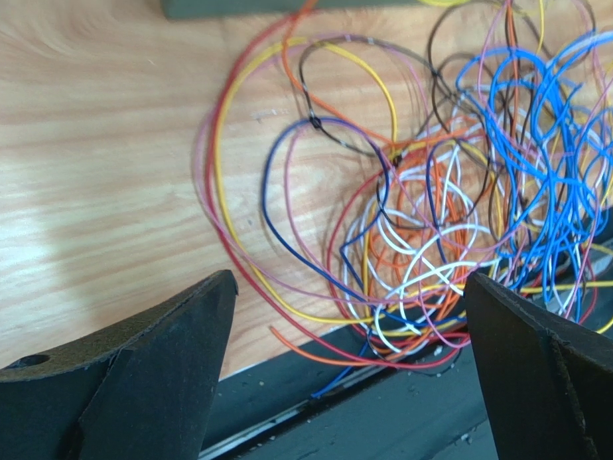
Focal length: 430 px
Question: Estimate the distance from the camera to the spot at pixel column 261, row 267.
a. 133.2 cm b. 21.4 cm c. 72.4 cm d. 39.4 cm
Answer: b

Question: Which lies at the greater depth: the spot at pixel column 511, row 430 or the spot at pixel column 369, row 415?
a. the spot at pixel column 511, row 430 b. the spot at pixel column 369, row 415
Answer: b

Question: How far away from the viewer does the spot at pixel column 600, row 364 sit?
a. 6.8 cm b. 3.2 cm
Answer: a

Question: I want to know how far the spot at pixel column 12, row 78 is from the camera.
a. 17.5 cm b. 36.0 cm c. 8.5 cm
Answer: a

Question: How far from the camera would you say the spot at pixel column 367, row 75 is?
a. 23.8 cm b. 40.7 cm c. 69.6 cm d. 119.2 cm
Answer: a

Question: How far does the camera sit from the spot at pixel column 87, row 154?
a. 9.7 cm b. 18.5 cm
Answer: b

